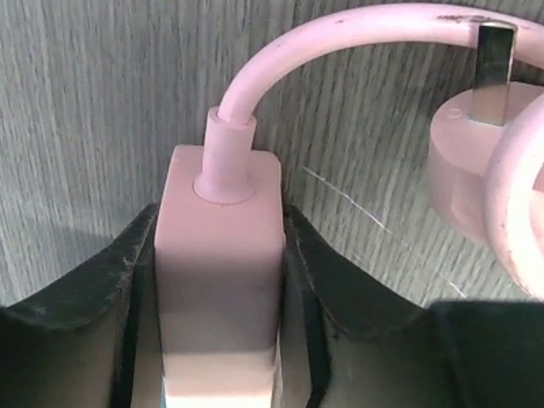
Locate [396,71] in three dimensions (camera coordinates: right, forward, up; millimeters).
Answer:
(28, 121, 30)

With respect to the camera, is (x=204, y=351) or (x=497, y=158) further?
(x=204, y=351)

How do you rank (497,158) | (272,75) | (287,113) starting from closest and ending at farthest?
1. (497,158)
2. (272,75)
3. (287,113)

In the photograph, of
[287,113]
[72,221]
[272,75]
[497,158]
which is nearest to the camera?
[497,158]

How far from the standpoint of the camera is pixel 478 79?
0.340 ft

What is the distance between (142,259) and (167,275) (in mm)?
11

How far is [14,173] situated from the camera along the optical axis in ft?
0.55

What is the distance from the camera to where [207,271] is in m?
0.11

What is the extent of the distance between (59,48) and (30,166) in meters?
0.05

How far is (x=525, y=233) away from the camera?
9.1cm

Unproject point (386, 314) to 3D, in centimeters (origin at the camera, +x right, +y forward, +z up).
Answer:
(1.6, 7.7, -1.5)

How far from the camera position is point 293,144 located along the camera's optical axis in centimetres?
13.8

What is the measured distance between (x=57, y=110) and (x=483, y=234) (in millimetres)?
116

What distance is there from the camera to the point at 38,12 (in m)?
0.13

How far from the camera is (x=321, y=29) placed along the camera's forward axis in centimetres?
10.6

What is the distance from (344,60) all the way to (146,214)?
0.200 ft

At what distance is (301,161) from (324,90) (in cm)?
2.1

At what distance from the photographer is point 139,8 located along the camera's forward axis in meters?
0.12

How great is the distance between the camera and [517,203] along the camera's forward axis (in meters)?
0.09

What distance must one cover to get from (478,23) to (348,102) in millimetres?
35

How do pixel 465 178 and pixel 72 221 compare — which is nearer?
pixel 465 178

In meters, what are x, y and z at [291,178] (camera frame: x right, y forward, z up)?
(0.005, 0.145, 0.007)

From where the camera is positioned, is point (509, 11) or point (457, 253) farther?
point (457, 253)
